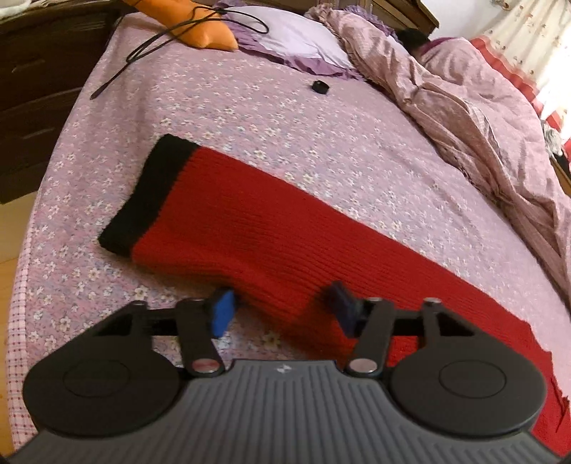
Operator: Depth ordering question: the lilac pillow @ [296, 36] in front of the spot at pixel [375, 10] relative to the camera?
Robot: Yes
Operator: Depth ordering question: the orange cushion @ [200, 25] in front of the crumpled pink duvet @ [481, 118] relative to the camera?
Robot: Yes
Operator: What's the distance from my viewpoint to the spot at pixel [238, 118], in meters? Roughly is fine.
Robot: 0.26 m
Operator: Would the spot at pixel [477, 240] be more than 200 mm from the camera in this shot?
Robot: Yes
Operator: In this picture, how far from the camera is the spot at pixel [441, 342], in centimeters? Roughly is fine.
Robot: 6 cm
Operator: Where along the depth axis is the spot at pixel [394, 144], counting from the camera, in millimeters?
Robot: 404 mm
